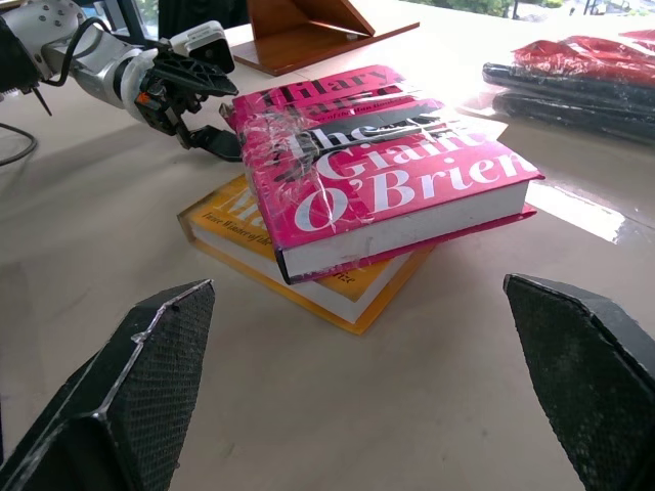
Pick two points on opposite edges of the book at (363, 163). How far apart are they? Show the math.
Physical span ≈ 14.7 cm
Edge pixels: (255, 195), (482, 130)
Apparent span = √((482 - 255)² + (195 - 130)²) = 236 px
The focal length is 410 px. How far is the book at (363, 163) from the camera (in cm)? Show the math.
Depth = focal length × physical span / apparent span = 410 × 14.7 / 236 = 25.5 cm
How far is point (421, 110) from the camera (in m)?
0.284
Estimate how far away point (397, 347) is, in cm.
20.4
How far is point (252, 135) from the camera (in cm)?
29.2
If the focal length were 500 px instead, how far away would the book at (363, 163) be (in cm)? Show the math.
Depth = focal length × physical span / apparent span = 500 × 14.7 / 236 = 31.1 cm
